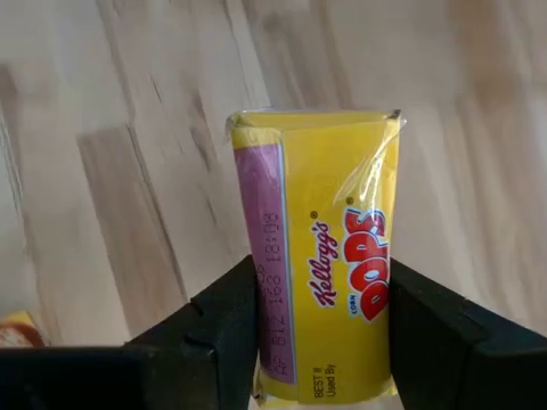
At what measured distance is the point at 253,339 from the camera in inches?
3.48

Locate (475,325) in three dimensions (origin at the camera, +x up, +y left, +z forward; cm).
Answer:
(-2.1, -3.5, 6.2)

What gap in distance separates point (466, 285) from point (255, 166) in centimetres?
21.3

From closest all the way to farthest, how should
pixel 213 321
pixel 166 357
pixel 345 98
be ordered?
pixel 166 357 → pixel 213 321 → pixel 345 98

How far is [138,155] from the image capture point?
9.86 inches

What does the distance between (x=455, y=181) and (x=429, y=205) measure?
0.024 metres

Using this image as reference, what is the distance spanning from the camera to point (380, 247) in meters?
0.082

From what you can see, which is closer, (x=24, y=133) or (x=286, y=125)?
(x=286, y=125)

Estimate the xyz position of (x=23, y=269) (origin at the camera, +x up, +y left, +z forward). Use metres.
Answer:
(-0.043, 0.168, 0.252)

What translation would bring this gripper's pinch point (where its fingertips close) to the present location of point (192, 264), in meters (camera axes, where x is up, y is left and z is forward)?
(-0.021, 0.068, 0.138)

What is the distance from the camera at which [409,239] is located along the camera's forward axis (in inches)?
9.48

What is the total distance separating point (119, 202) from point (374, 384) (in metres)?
0.214

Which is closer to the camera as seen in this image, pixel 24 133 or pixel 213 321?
pixel 213 321

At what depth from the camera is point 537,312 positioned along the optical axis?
0.236 metres

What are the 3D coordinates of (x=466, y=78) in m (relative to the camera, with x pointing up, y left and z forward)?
(0.085, -0.130, 0.242)

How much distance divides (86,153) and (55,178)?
0.027 metres

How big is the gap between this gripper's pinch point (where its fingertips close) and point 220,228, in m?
0.147

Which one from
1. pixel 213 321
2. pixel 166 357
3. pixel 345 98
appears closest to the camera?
pixel 166 357

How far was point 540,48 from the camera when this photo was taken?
0.787 feet

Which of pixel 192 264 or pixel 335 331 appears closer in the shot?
pixel 335 331

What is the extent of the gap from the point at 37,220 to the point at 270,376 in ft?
0.760

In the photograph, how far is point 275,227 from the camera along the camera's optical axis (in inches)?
3.23

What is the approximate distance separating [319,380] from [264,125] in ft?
0.193

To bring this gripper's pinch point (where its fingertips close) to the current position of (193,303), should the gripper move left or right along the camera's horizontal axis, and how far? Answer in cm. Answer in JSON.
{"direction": "left", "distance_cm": 3.0}

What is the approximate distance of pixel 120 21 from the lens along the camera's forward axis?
253 millimetres

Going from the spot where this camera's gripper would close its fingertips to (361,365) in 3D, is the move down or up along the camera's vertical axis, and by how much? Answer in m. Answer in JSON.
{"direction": "down", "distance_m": 0.018}

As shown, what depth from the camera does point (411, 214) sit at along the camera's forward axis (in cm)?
24.1
